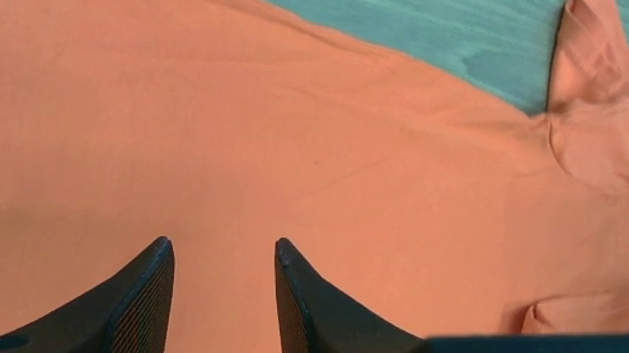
How deep is the orange cloth at <107, 100> relative to the fingertips, in the gripper's pointing direction, in millimetres?
Answer:
about 106 mm
left or right of the jaws: the orange cloth at <107, 100>
Answer:
left
